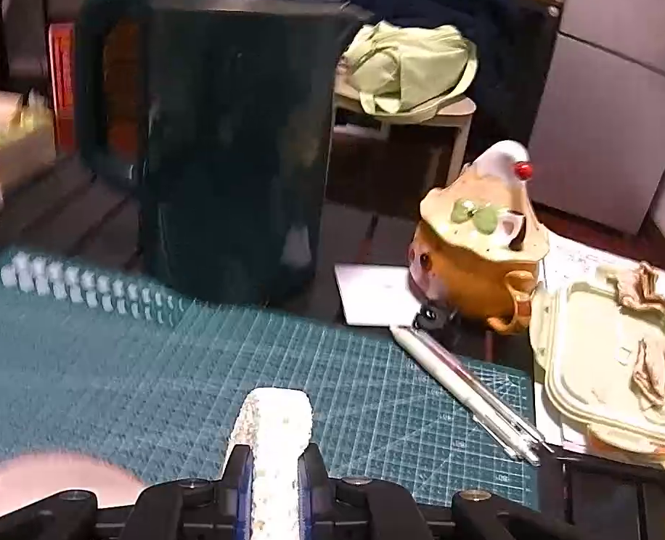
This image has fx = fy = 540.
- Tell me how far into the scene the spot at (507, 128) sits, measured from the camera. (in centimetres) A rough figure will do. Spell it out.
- One hundred sixty-two centimetres
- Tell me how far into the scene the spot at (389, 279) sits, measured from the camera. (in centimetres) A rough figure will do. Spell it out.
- Forty-six centimetres
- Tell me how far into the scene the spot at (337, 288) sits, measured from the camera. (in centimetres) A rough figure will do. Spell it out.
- Forty-four centimetres
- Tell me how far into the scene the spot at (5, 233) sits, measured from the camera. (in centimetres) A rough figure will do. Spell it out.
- Forty-four centimetres
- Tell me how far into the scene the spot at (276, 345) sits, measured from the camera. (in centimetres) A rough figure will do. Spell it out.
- Thirty-seven centimetres
